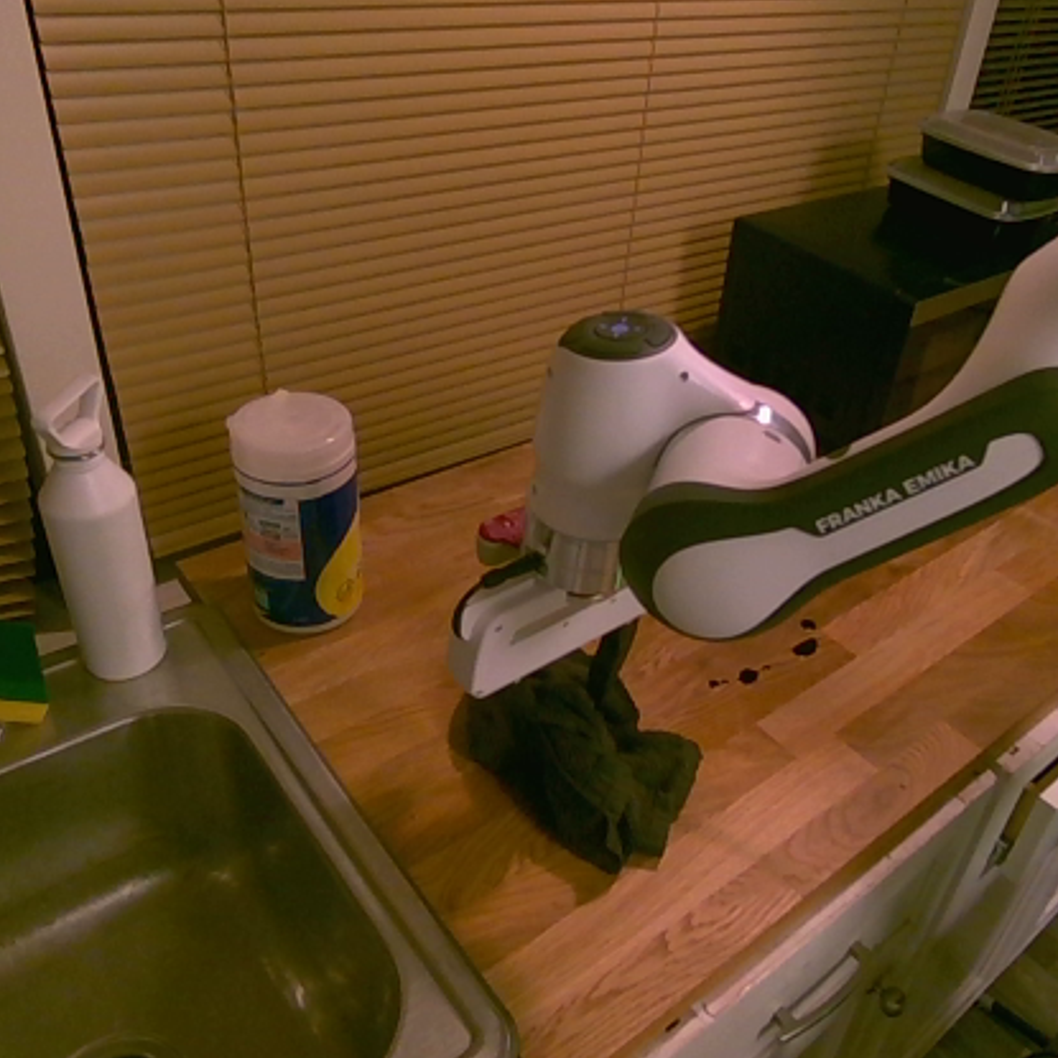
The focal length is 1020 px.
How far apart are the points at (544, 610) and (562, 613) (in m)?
0.02
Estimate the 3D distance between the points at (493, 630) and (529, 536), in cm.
6.8
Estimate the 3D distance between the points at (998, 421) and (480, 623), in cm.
34.2
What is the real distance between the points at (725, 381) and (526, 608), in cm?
19.8
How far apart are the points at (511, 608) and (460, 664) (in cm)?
6.1
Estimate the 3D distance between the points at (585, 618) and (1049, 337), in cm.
36.6
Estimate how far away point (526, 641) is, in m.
0.69
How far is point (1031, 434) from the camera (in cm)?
48.2
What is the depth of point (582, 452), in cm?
61.5
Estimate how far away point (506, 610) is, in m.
0.66
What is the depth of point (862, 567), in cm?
52.9
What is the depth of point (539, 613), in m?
0.69
